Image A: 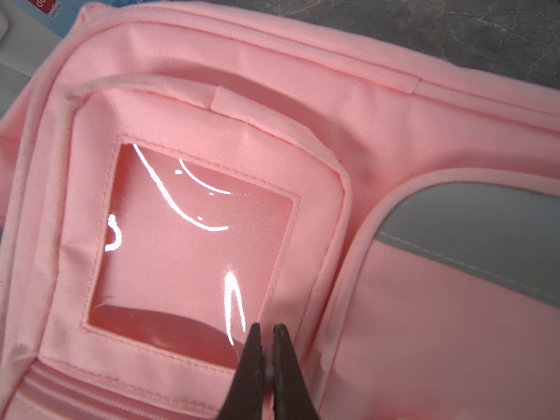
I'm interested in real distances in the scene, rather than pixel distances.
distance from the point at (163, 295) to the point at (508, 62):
29 cm
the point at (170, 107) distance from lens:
10 cm
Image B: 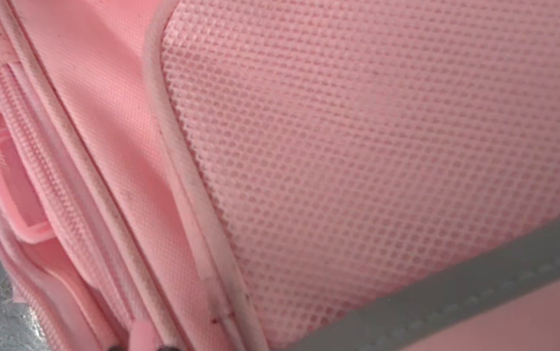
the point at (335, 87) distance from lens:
11 cm
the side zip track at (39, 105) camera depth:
11 cm
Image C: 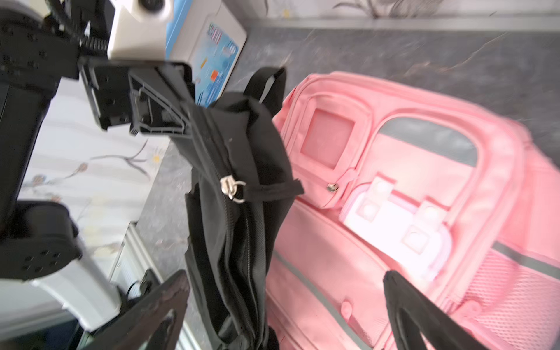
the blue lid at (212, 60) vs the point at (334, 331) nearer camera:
The point at (334, 331)
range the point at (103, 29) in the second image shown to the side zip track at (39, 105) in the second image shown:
3 cm
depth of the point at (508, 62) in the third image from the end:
20 cm
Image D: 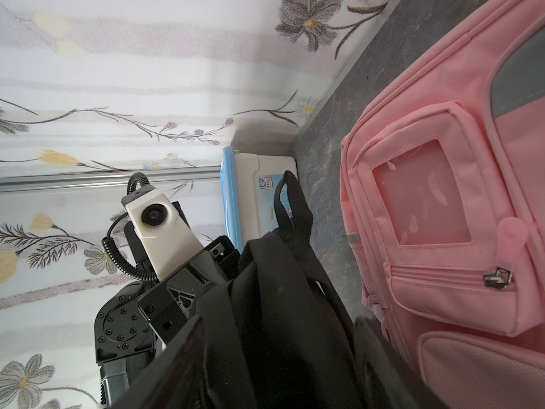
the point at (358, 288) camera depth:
39 cm
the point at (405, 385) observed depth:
6 cm
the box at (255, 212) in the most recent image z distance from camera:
55 cm
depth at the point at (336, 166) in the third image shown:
29 cm
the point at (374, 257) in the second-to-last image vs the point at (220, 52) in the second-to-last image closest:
The point at (374, 257) in the second-to-last image
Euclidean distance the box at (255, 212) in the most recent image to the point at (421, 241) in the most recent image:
39 cm
